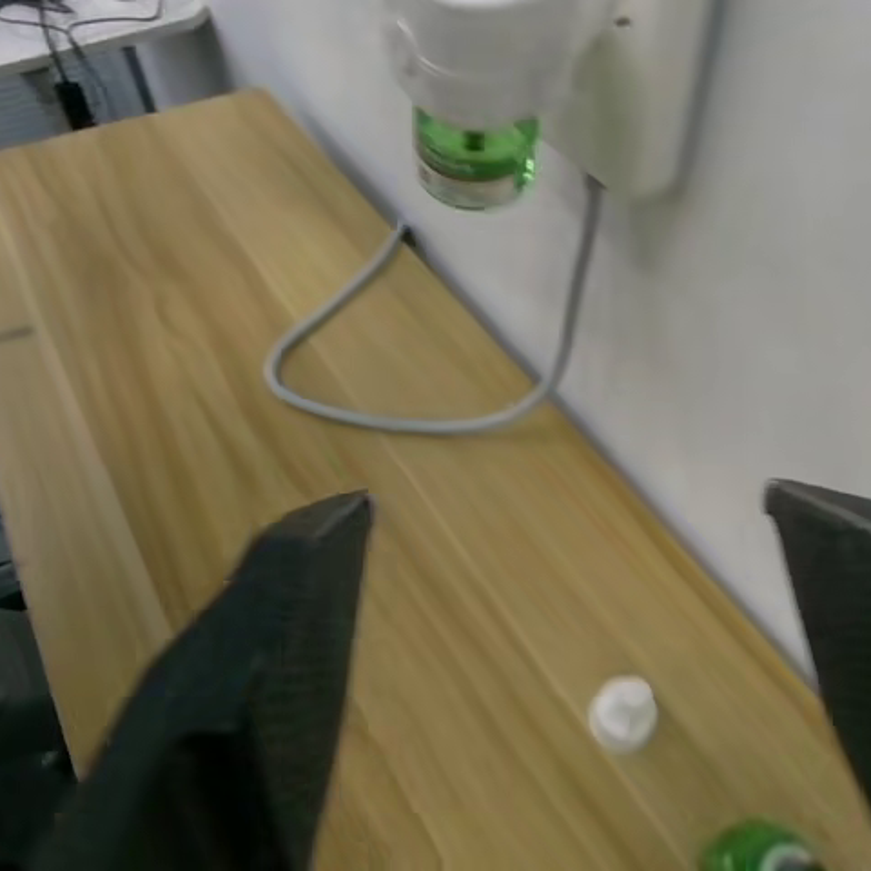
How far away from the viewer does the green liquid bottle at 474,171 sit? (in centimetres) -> 23.7cm
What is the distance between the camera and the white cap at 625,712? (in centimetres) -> 30.4cm
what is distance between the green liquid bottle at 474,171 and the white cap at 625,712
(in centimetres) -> 22.7cm
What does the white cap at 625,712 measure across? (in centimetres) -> 2.9cm
